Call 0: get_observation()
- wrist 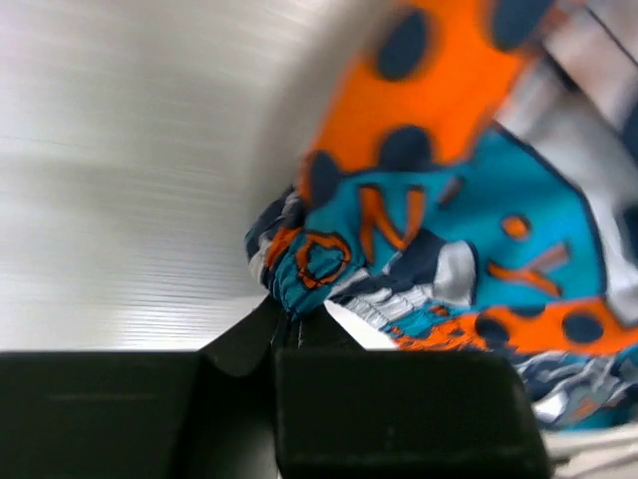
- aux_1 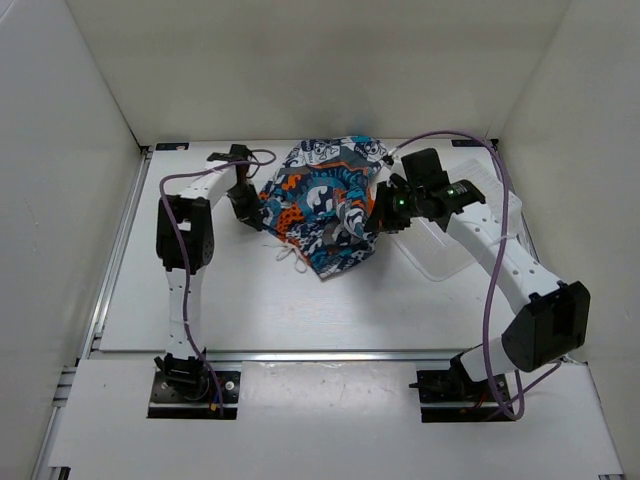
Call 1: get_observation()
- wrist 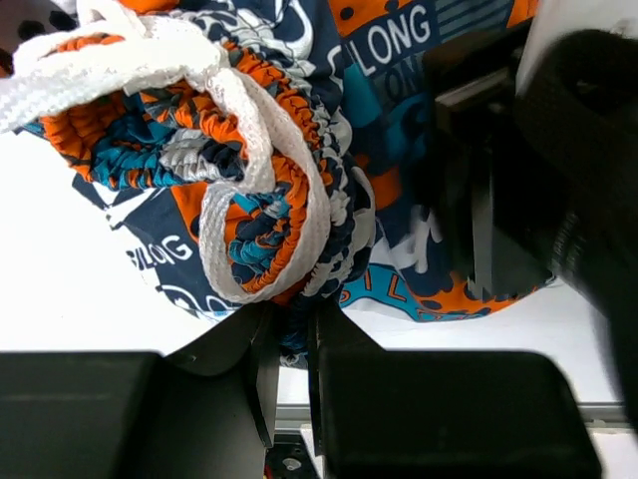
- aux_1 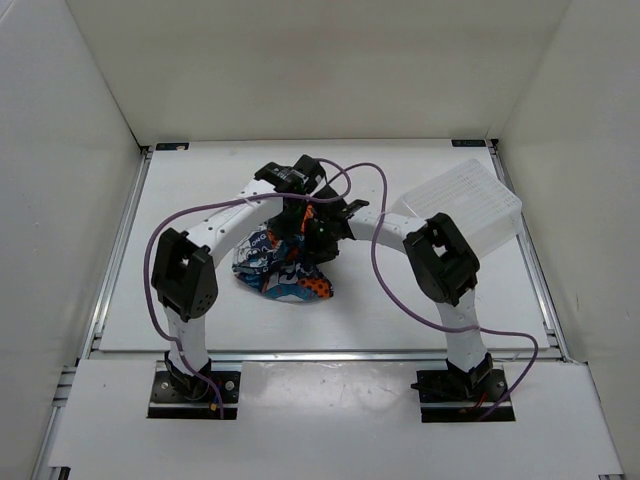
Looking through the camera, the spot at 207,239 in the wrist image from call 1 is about 12.2 cm away.
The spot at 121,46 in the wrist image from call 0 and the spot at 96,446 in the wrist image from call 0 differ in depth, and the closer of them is the spot at 96,446 in the wrist image from call 0.
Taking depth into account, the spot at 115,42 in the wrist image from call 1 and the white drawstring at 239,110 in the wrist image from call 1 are 3.7 cm apart.
